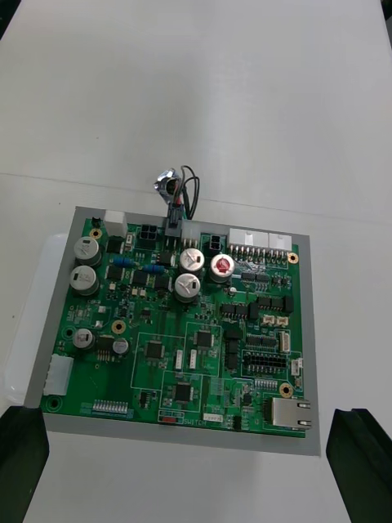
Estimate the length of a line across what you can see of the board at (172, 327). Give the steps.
Actual span ≈ 17.3 cm
Endpoints: (62, 315), (301, 341)
Span in the image = √((301 − 62)² + (341 − 315)²) = 240 px
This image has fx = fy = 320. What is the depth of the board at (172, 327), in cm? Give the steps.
Distance from the camera = focal length × actual span / span in the image = 320 × 17.3 / 240 = 23.1 cm
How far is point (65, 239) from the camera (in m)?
0.275
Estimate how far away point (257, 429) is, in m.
0.209
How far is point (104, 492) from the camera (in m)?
0.303
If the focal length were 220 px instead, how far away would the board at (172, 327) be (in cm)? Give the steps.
Distance from the camera = focal length × actual span / span in the image = 220 × 17.3 / 240 = 15.9 cm
